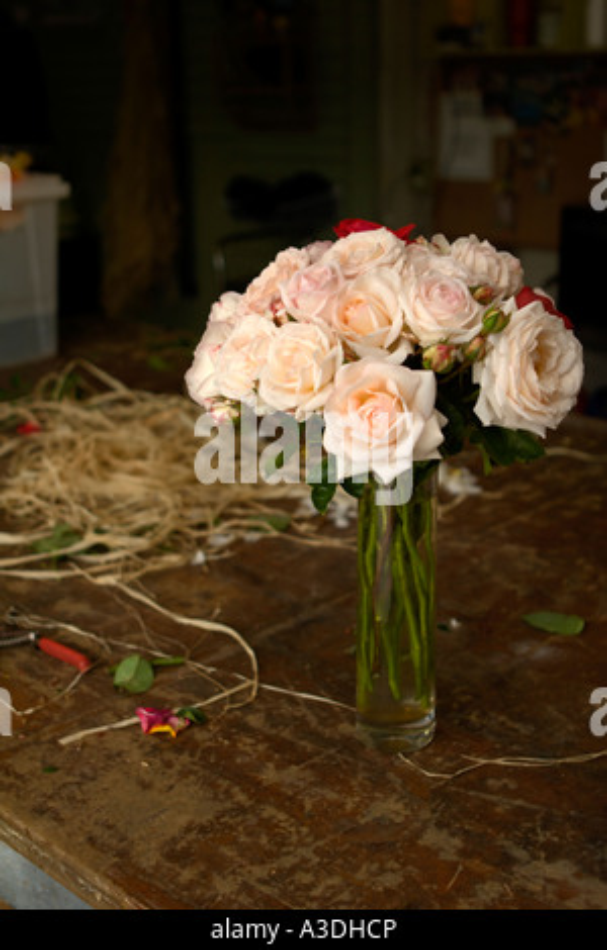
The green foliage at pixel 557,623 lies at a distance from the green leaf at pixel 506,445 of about 1.1 feet.
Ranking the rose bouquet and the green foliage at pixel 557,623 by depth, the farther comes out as the green foliage.
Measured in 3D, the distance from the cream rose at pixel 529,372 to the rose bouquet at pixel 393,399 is 0.3 feet.
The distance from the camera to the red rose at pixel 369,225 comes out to 4.5 feet.
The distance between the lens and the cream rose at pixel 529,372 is 4.2 feet.
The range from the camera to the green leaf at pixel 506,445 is 4.4 feet.
